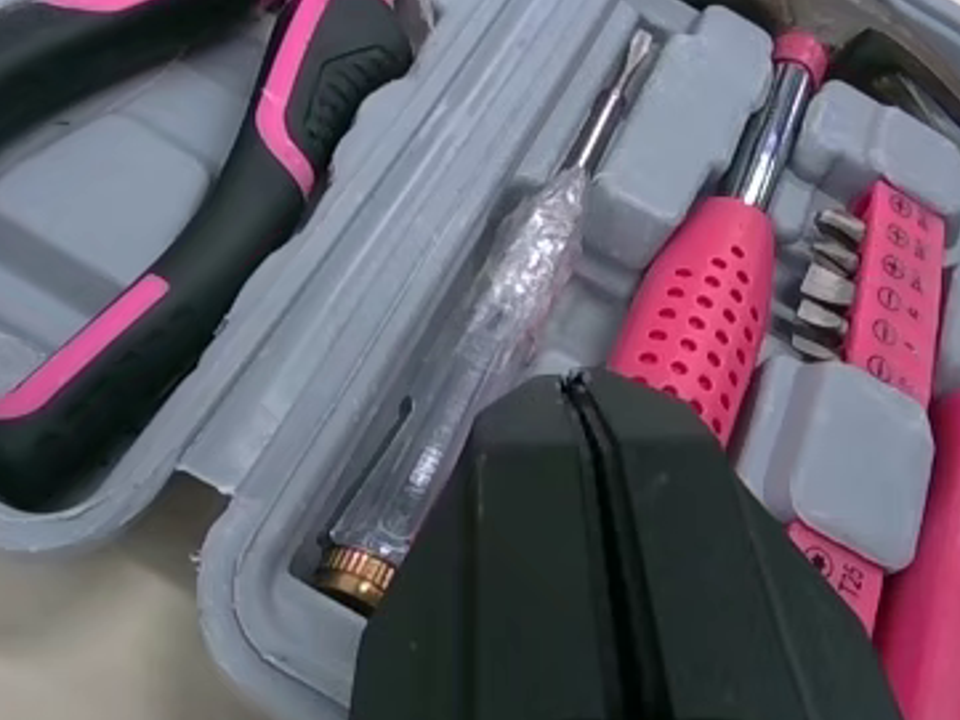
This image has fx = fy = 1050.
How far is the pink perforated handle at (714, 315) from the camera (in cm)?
17.0
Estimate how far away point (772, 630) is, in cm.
6.2
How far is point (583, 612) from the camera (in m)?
0.06
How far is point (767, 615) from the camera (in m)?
0.06
